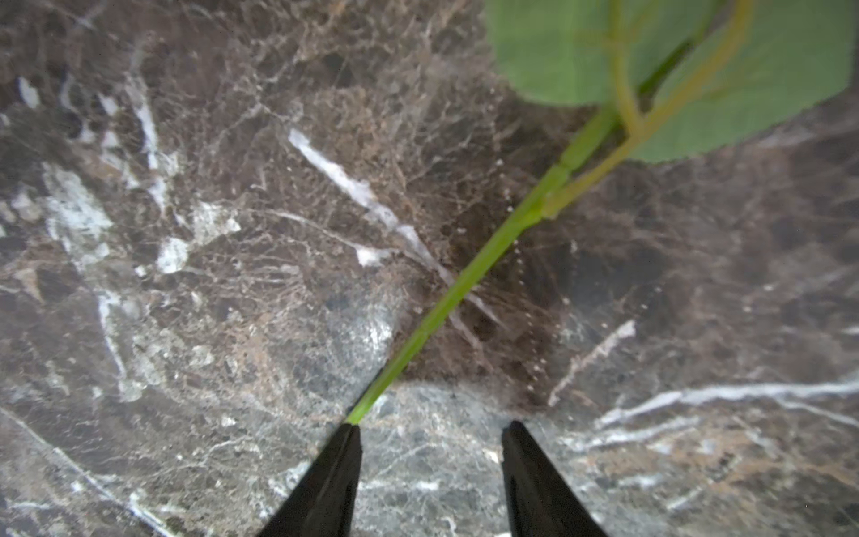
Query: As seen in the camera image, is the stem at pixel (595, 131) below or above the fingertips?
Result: The stem at pixel (595, 131) appears above the fingertips in the camera image.
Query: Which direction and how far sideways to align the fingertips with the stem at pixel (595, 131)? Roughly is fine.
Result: 4 centimetres right, approximately.
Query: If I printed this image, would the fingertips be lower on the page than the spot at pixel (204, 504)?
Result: No.
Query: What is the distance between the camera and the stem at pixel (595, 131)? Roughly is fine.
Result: Around 8 centimetres.
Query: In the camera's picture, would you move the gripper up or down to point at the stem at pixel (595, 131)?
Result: Direction: up.
